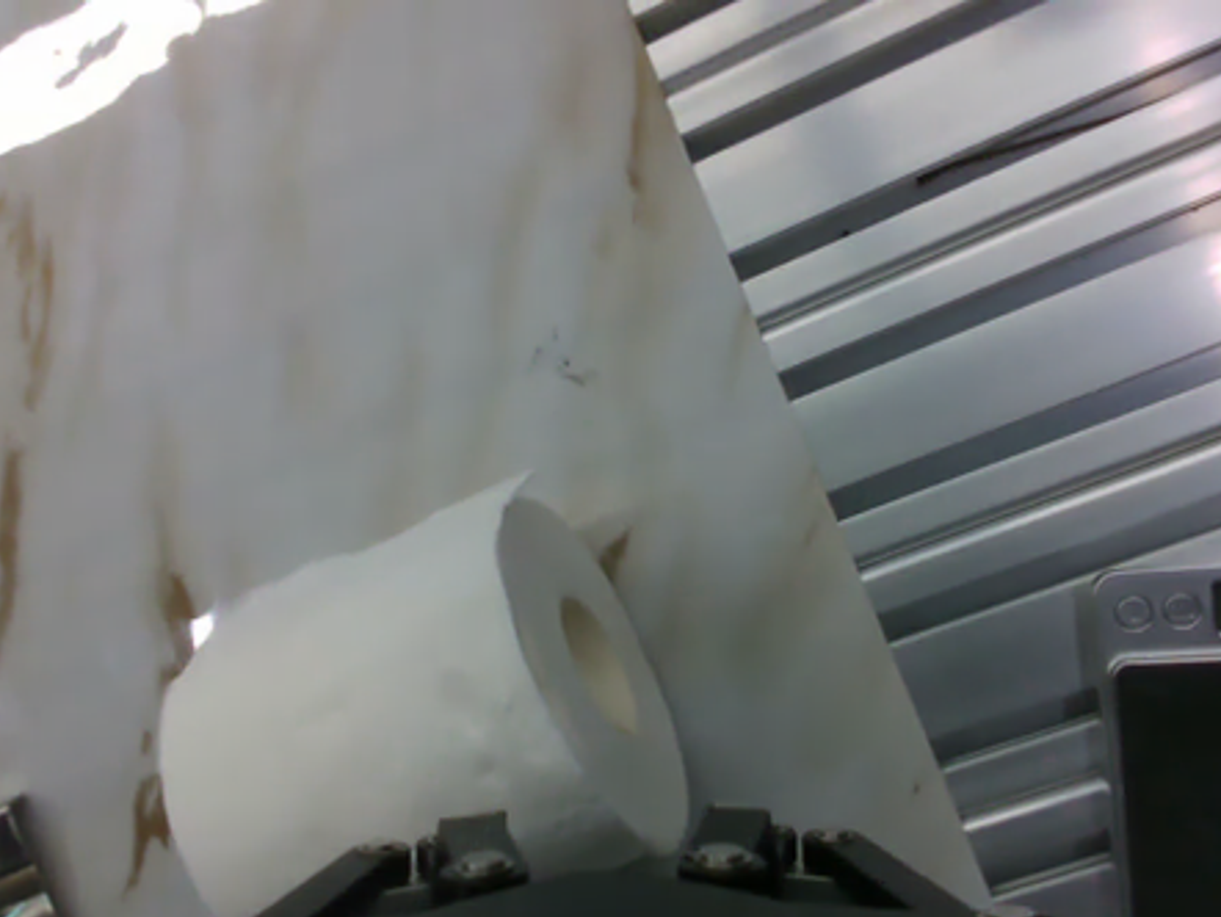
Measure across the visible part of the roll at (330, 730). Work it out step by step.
True size: about 13.7 cm
Opposite edges: (162, 773), (641, 653)
Size in the image = sqrt((641 - 162)^2 + (773 - 653)^2) = 494 px
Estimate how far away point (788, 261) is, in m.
0.380
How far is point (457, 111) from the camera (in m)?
0.399
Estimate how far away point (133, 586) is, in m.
0.430
